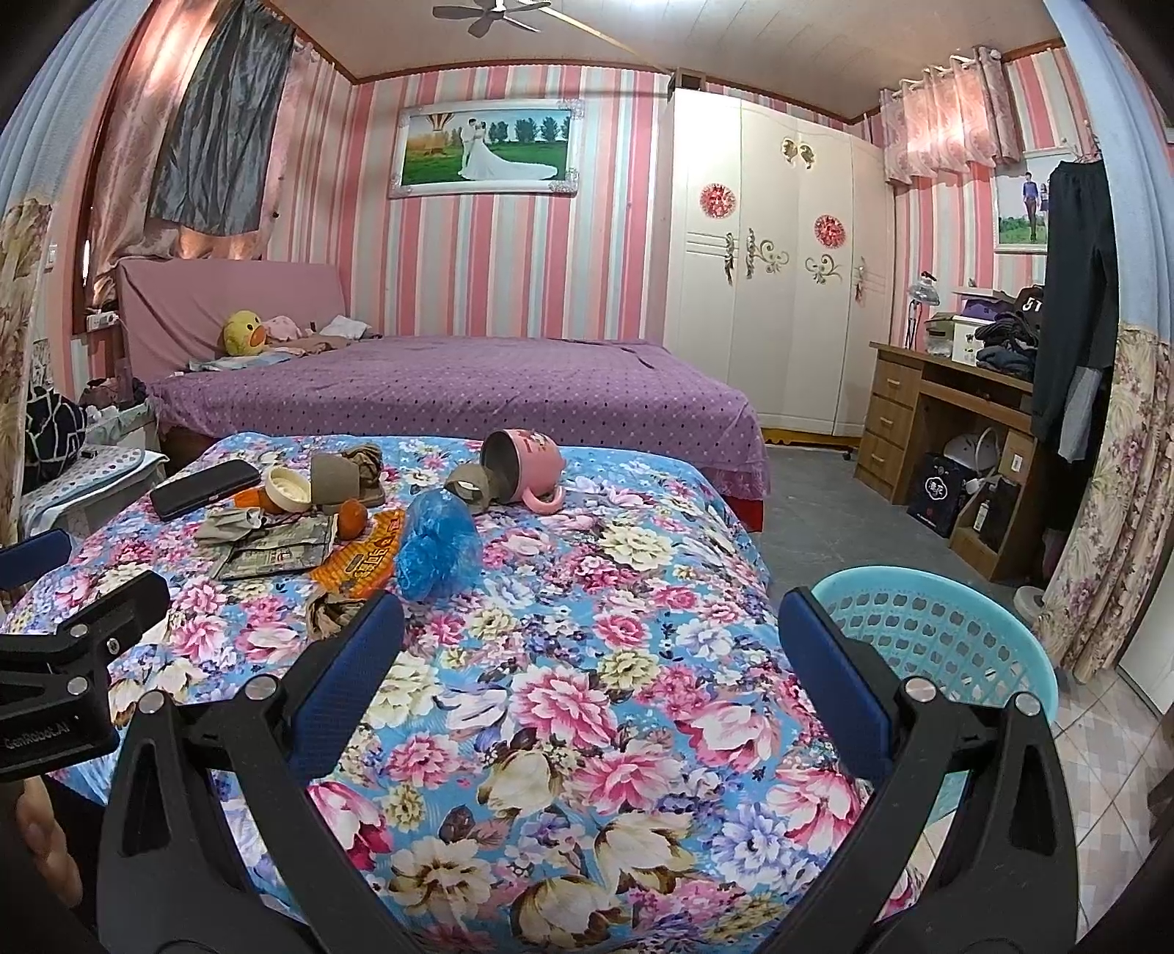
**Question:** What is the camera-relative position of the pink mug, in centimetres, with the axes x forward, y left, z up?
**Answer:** (45.5, 5.8, 0.5)

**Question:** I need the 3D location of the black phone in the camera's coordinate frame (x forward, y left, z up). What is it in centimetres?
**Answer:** (40.2, 46.5, -2.6)

